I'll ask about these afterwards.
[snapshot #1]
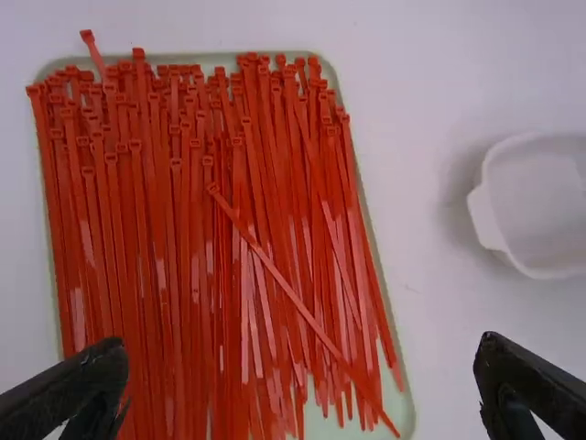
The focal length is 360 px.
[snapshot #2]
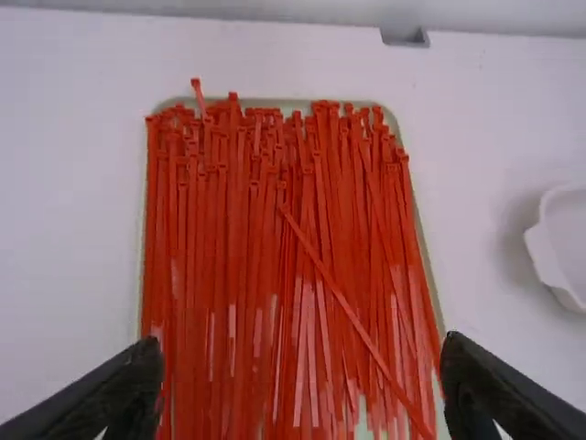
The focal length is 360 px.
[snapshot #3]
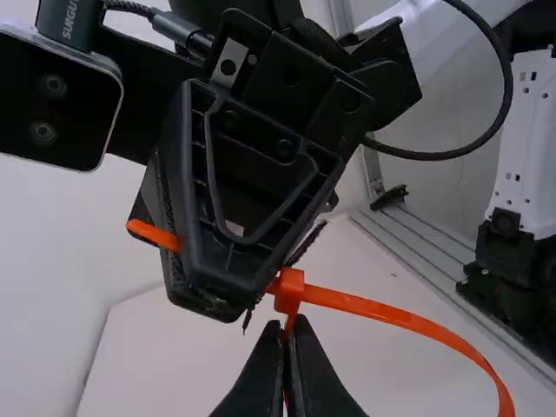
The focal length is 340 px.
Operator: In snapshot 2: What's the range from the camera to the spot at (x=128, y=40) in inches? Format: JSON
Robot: {"value_in": 15.5}
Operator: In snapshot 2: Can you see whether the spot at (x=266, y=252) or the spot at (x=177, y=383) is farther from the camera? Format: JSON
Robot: {"value": "spot at (x=266, y=252)"}
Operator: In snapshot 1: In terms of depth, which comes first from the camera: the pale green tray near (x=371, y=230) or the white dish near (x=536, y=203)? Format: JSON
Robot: {"value": "pale green tray"}
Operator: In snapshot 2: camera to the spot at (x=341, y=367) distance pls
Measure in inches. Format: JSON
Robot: {"value_in": 11.7}
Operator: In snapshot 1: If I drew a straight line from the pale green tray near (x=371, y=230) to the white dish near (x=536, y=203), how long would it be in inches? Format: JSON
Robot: {"value_in": 8.1}
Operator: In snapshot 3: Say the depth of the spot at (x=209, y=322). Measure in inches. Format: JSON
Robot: {"value_in": 27.9}
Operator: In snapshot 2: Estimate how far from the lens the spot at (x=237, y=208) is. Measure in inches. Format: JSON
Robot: {"value_in": 12.9}
